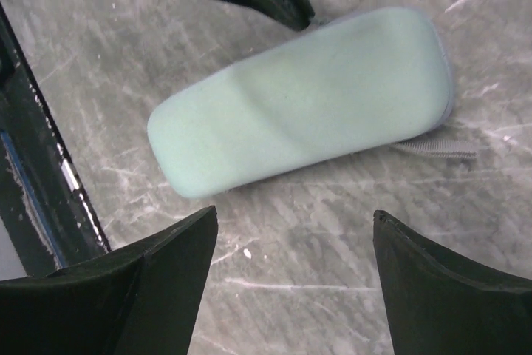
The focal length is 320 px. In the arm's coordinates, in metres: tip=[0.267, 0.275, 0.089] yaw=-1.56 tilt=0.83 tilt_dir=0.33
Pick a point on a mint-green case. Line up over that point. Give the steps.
Mint-green case: at (344, 92)
Going straight down, the gripper lands at: (335, 192)
Error right in the image ~ 0.018 m
Error up in the image ~ 0.059 m
Image right, in the arm's axes = (cos(yaw), sin(yaw)) = (cos(-1.56), sin(-1.56)) = (0.011, -1.000)
Image up, in the arm's axes = (-sin(yaw), cos(yaw)) = (1.000, 0.011)
Move = error right * image right + error up * image up = 0.018 * (0.011, -1.000) + 0.059 * (1.000, 0.011) = (0.059, -0.017) m
Goal = tip + move = (0.267, 0.275) + (0.059, -0.017) = (0.326, 0.258) m
Length of the move = sqrt(0.059**2 + (-0.017)**2) = 0.061 m
Lined up already (within 0.02 m)? 0.061 >= 0.02, so no
